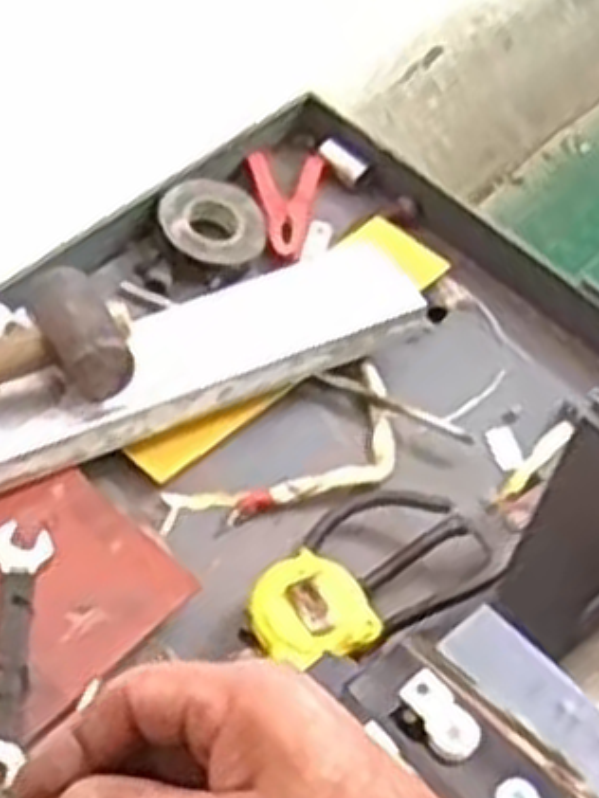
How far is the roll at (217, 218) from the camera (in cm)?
101.3
